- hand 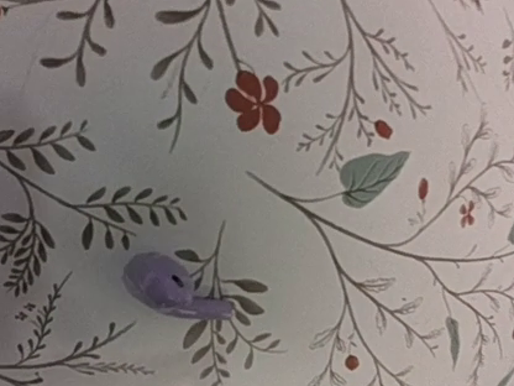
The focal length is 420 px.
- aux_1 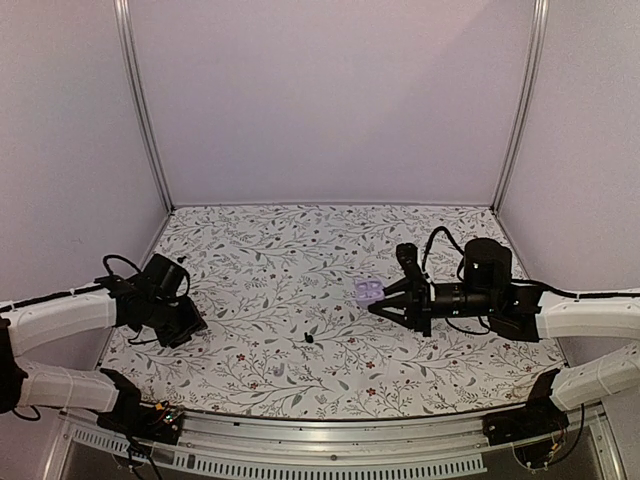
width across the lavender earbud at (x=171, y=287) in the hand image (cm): 1.4
